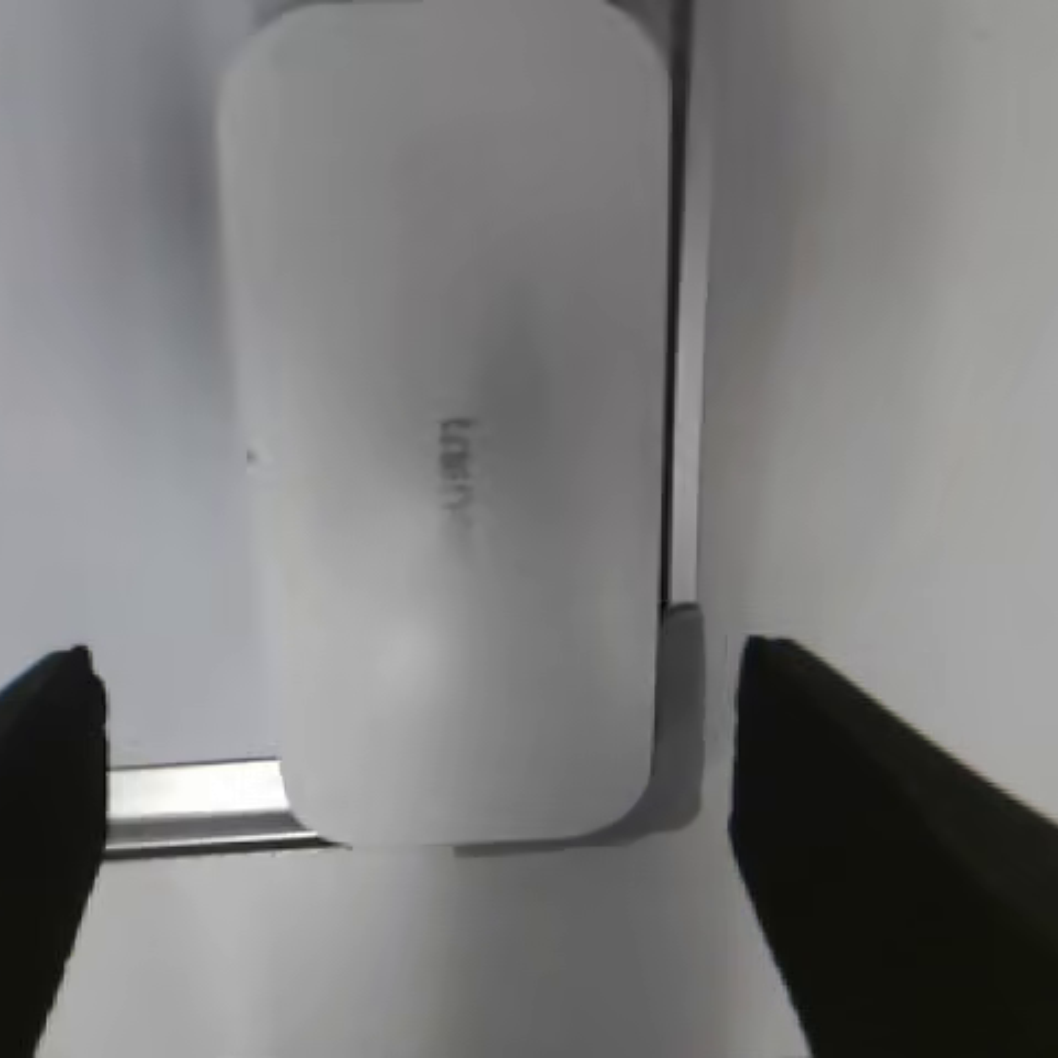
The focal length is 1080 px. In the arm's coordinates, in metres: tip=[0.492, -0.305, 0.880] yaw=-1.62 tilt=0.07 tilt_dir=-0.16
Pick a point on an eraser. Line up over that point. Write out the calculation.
Eraser: at (446, 422)
Going straight down, the gripper lands at: (409, 544)
Error right in the picture ≈ 0.005 m
Error up in the picture ≈ 0.019 m
Picture right, in the arm's axes = (cos(yaw), sin(yaw)) = (cos(-1.62), sin(-1.62)) = (-0.049, -0.999)
Picture up, in the arm's axes = (-sin(yaw), cos(yaw)) = (0.999, -0.049)
Move = error right × picture right + error up × picture up = 0.005 × (-0.049, -0.999) + 0.019 × (0.999, -0.049) = (0.019, -0.006) m
New position = tip + move = (0.492, -0.305) + (0.019, -0.006) = (0.511, -0.311) m
Length of the move = √(0.019² + (-0.006)²) = 0.01992 m
Lined up before the move (within 0.02 m)? 0.01992 < 0.02, so yes
